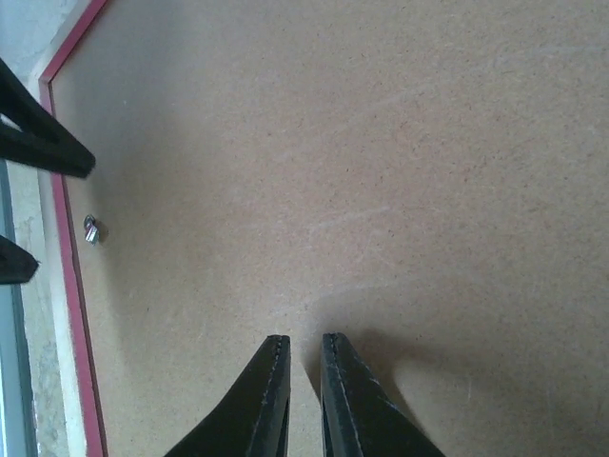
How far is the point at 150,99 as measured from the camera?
0.555ft

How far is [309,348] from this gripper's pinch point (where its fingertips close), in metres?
0.008

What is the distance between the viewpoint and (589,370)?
69 mm

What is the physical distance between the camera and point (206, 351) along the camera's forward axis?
12.7 cm

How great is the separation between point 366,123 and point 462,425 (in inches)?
3.04

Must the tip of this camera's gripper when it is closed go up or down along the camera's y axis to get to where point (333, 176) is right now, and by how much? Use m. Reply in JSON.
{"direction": "up", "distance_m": 0.048}

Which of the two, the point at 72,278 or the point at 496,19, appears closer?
the point at 496,19

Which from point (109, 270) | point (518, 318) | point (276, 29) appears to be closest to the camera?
point (518, 318)

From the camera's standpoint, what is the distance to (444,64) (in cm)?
9.4

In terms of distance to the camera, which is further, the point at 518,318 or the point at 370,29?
the point at 370,29

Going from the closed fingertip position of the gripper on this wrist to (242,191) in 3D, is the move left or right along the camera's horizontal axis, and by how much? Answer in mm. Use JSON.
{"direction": "left", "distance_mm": 22}

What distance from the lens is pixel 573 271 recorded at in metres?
0.07

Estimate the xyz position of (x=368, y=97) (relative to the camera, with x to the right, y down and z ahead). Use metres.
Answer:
(0.018, -0.036, 0.105)

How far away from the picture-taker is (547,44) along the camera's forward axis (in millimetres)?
81

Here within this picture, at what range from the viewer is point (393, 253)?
9.4cm

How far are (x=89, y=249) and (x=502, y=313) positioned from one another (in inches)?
7.04

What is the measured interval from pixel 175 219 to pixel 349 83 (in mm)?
84

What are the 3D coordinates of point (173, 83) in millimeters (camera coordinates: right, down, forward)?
(-57, -62, 161)

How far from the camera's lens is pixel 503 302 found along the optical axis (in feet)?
0.26

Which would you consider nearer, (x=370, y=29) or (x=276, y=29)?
(x=370, y=29)

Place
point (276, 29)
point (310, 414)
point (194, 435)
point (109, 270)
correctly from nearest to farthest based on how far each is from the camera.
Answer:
point (194, 435)
point (310, 414)
point (276, 29)
point (109, 270)

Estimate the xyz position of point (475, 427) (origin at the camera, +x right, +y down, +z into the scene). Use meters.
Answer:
(0.035, 0.042, 0.077)

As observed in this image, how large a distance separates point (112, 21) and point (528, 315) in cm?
23.8

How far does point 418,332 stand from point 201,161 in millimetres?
100

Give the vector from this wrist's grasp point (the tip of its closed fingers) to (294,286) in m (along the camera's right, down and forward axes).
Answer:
(-0.004, -0.016, 0.015)

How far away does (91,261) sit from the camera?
0.18 metres

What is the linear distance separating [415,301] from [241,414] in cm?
4.8
